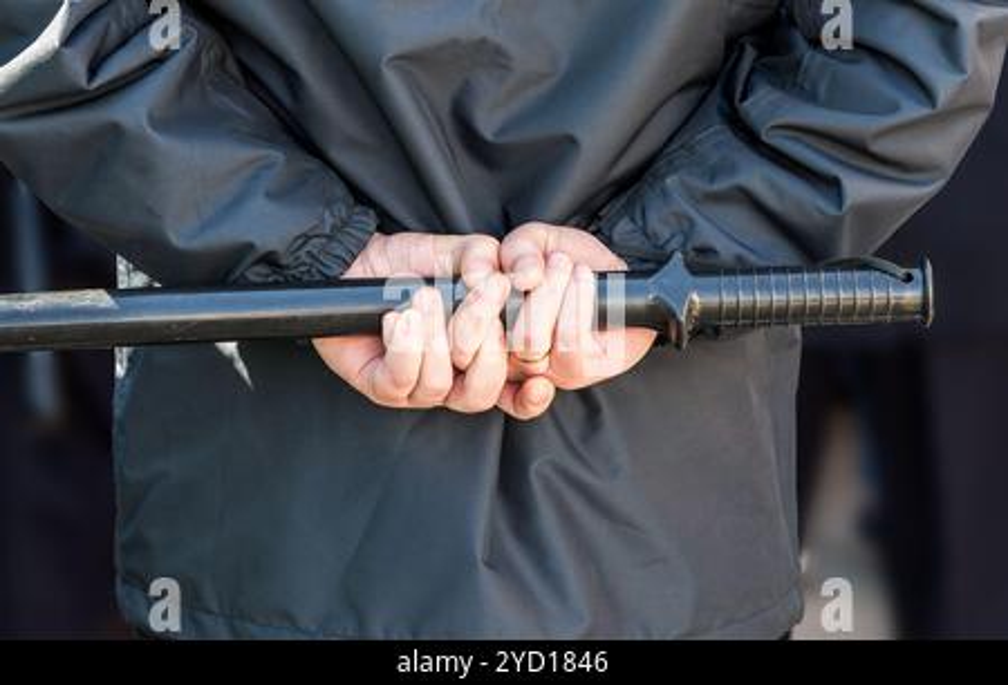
**Need the baton grip @ x=816, y=296's length. (in cm)**
~14 cm.

**Would a ruler show the baton grip @ x=816, y=296 as wider than 1.5 cm? (Y/N)**
Y.

**What's the range from the camera to the baton grip @ x=816, y=296 in cm?**
~152 cm.

